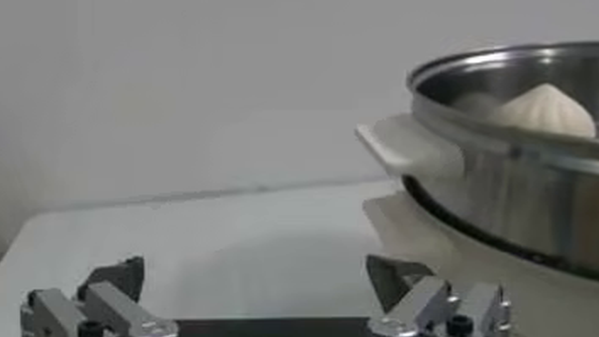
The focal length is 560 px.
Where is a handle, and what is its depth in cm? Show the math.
Position in the image: (413, 153)
Endpoints: (364, 145), (454, 145)
Apparent size = 454 - 364 = 90 px
Actual size ≈ 5.6 cm
Distance from the camera = focal length * actual size / apparent size = 560 * 5.6 / 90 = 34.8 cm
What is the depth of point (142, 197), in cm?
77.6
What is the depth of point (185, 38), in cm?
71.2
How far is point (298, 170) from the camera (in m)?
0.781
